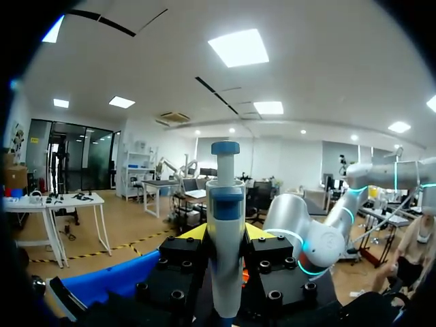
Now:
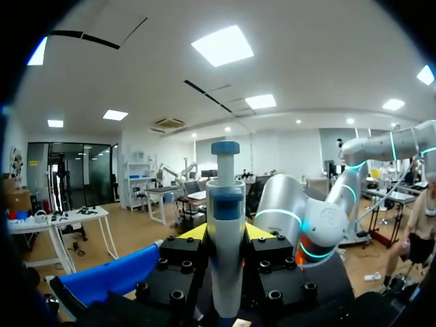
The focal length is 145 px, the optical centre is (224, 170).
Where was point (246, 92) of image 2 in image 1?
[256, 96]
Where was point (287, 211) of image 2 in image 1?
[291, 232]
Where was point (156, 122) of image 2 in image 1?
[161, 114]
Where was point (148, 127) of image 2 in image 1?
[153, 119]
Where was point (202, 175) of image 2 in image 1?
[201, 173]
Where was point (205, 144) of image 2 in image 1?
[206, 143]
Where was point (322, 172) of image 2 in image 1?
[320, 184]
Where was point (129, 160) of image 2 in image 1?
[130, 149]
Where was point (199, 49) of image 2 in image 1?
[214, 47]
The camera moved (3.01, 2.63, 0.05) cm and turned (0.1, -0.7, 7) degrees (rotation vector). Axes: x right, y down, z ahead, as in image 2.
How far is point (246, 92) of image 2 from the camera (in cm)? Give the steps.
In image 1: (256, 96)
Lens distortion: too large to triangulate
Estimated depth ~ 252.9 cm
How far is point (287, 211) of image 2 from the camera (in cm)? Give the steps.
In image 1: (291, 232)
Lens distortion: too large to triangulate
Estimated depth ~ 24.4 cm
